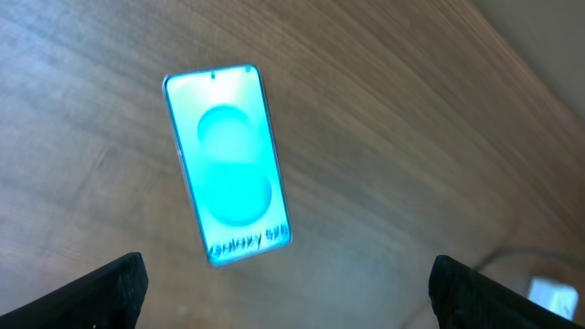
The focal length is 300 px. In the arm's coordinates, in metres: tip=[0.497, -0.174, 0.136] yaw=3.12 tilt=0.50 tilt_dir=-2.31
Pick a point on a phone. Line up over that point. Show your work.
Phone: at (218, 108)
Spot straight below the gripper: (230, 193)
Gap right in the image ≈ -0.008 m
Gap up in the image ≈ 0.065 m
Image right, in the arm's axes = (cos(yaw), sin(yaw)) = (cos(3.12), sin(3.12)) = (-1.000, 0.022)
Image up, in the arm's axes = (-sin(yaw), cos(yaw)) = (-0.022, -1.000)
Move = gap right * image right + gap up * image up = -0.008 * (-1.000, 0.022) + 0.065 * (-0.022, -1.000) = (0.007, -0.065) m
Goal = tip + move = (0.497, -0.174) + (0.007, -0.065) = (0.504, -0.239) m
Length of the move = sqrt(0.007^2 + (-0.065)^2) = 0.065 m
Lined up before the move (within 0.02 m)? 0.065 >= 0.02, so no
